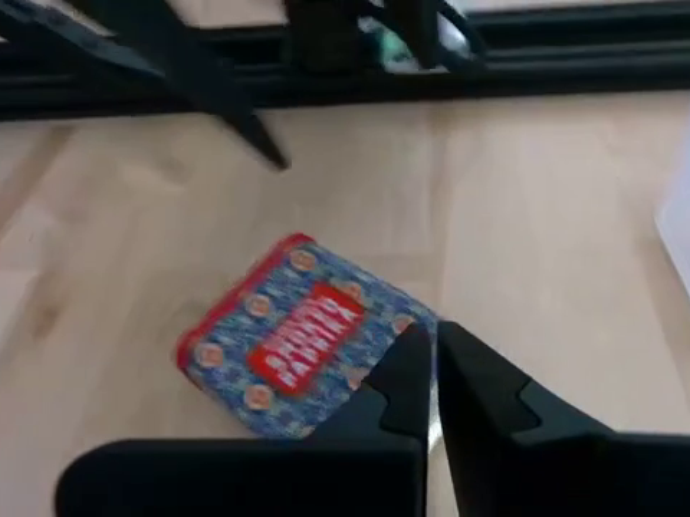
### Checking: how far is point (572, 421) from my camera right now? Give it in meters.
roughly 0.059 meters

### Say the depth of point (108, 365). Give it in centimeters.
roughly 20.9 centimeters

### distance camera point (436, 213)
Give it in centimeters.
roughly 23.1 centimeters

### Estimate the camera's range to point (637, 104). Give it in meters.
roughly 0.256 meters

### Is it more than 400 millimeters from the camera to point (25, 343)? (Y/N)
N

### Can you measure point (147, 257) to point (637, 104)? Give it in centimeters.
roughly 28.3 centimeters

